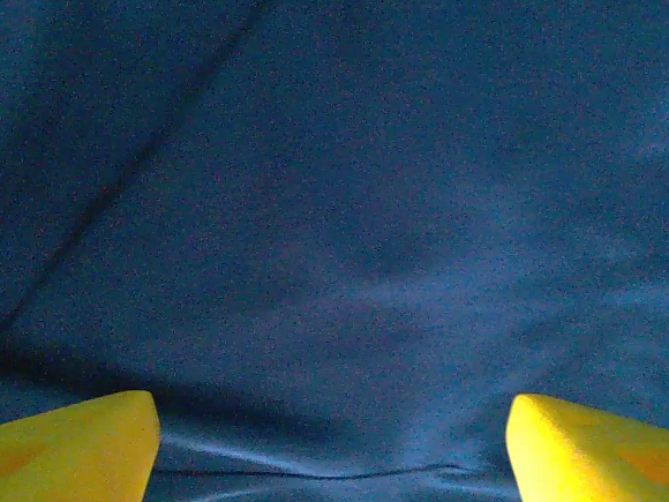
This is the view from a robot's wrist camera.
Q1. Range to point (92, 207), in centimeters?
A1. 11.1 centimeters.

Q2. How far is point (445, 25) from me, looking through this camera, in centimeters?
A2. 12.3 centimeters.

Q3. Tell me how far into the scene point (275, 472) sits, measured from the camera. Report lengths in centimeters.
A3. 17.2 centimeters.

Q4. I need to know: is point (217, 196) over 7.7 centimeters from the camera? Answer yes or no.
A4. Yes.

